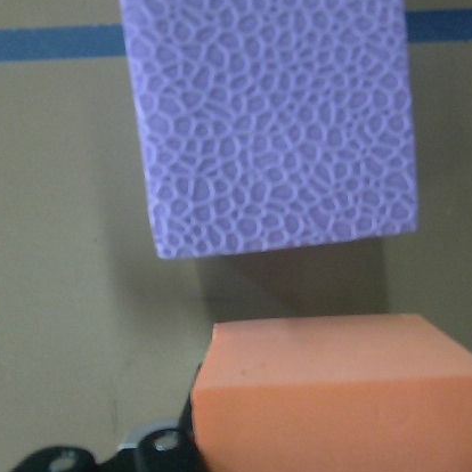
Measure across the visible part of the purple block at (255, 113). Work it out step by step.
Real size ≈ 5.7 cm
Edge pixels: (138, 123), (410, 102)
Size in pixels = √((410 − 138)² + (123 − 102)²) = 273 px
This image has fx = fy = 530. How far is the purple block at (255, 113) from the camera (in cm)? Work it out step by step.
Distance from the camera = focal length × real size ÷ size in pixels = 530 × 5.7 ÷ 273 = 11.1 cm
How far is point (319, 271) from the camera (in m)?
0.184
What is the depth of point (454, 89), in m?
0.177
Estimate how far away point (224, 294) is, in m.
0.183
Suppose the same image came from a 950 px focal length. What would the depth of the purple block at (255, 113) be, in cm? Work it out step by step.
Distance from the camera = focal length × real size ÷ size in pixels = 950 × 5.7 ÷ 273 = 19.8 cm
